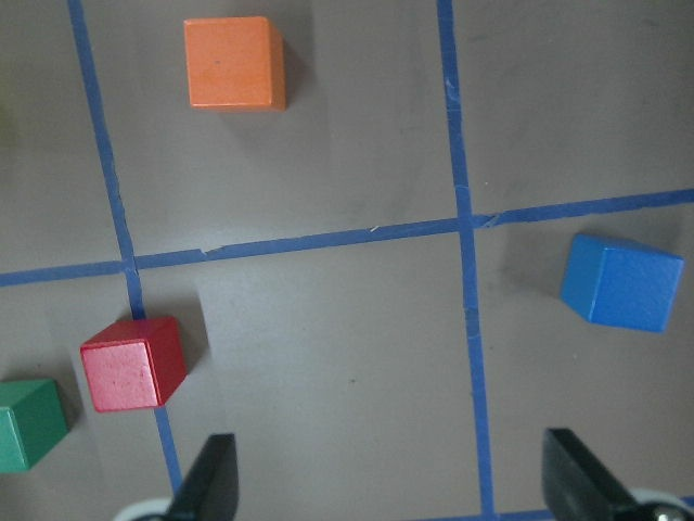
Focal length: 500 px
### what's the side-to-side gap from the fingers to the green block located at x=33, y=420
It's 0.243 m to the left.

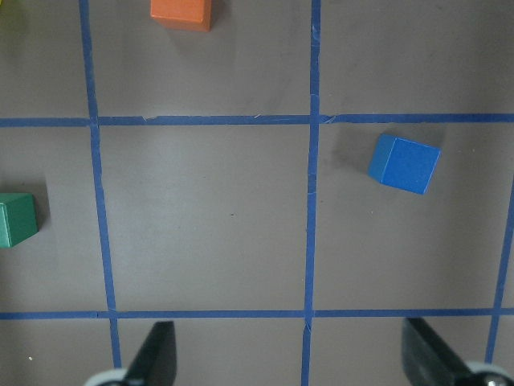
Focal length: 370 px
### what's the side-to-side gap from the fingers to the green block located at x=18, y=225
It's 0.275 m to the left.

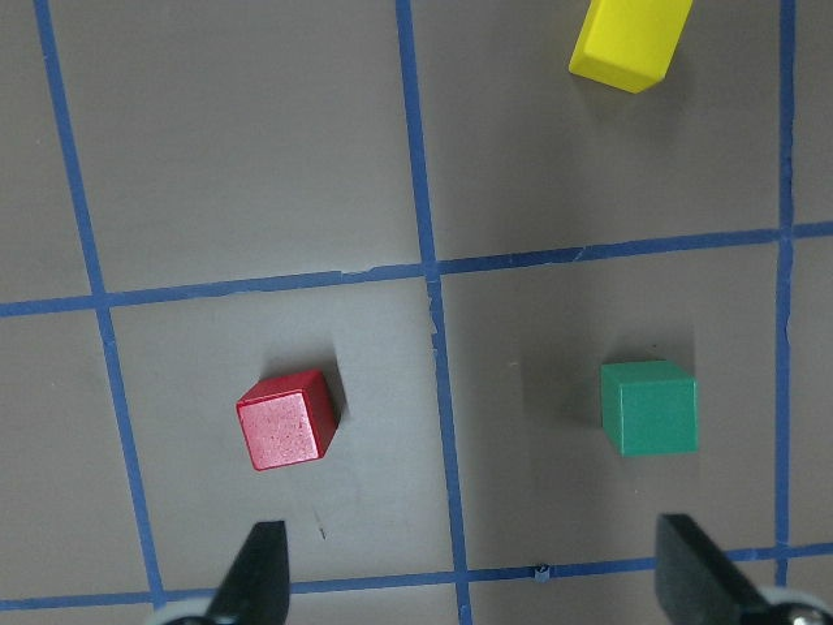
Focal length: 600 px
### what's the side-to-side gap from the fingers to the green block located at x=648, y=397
It's 0.130 m to the right.

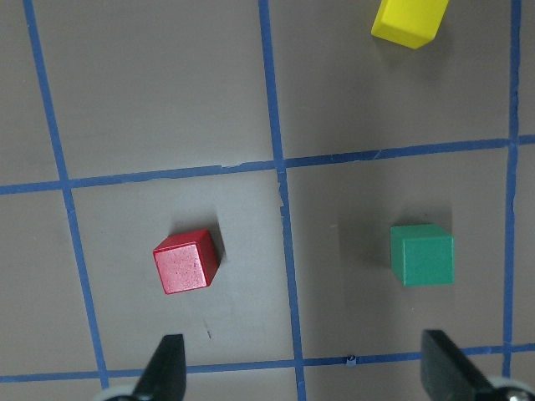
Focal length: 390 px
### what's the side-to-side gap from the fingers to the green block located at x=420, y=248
It's 0.132 m to the right.

